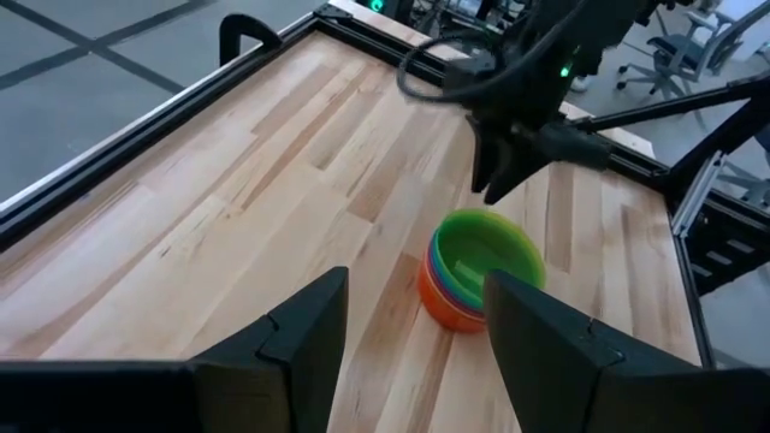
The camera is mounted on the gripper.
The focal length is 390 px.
The green bowl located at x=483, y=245 lies roughly 12 inches from the fingertips.
